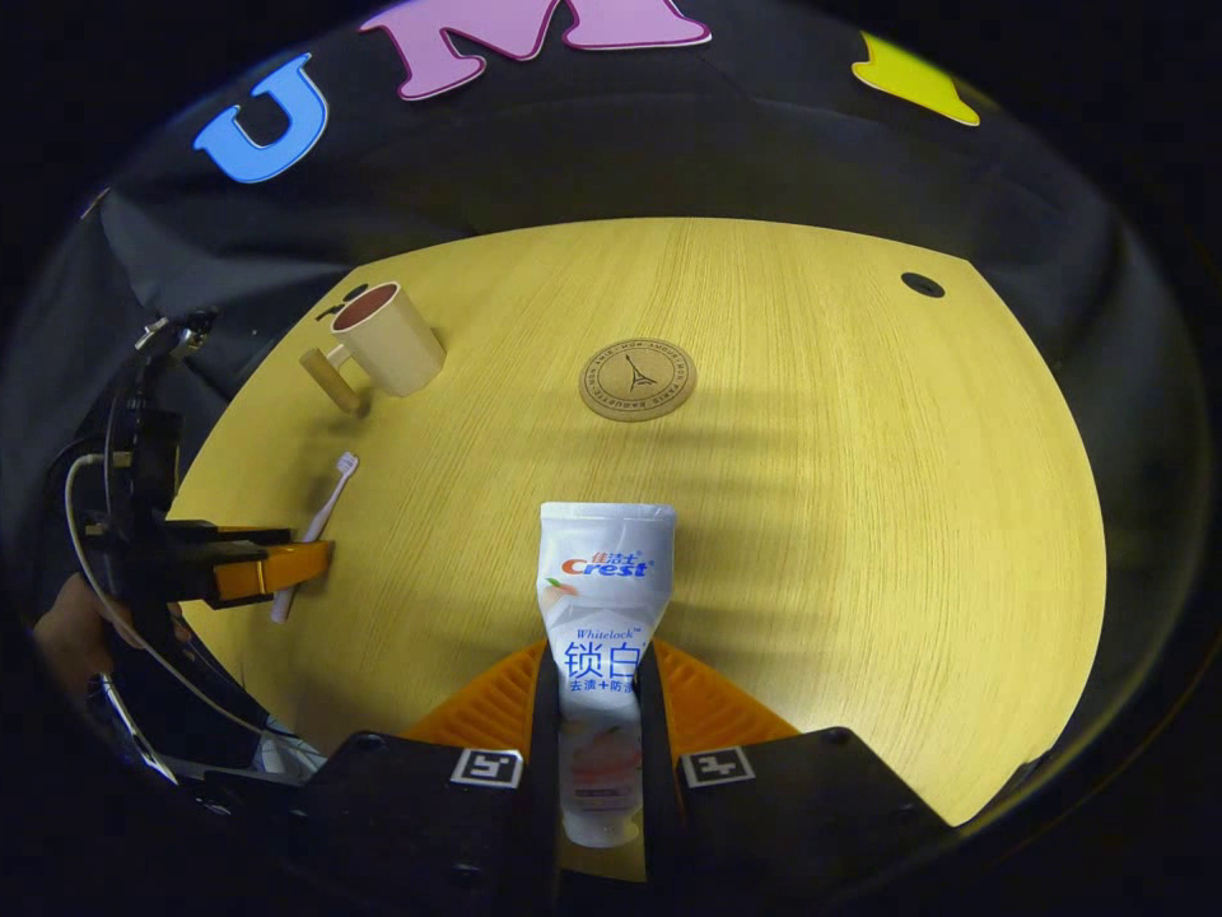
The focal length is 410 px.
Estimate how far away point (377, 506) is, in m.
0.302
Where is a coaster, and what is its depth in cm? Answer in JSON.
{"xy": [640, 371], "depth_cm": 32.3}
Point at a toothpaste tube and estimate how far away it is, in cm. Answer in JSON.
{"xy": [601, 634], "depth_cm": 12.5}
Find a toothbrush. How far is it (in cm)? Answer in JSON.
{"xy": [346, 460], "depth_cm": 32.2}
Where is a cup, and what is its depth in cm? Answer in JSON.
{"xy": [381, 329], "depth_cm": 29.4}
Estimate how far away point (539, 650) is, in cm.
13.5
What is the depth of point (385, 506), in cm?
30.0
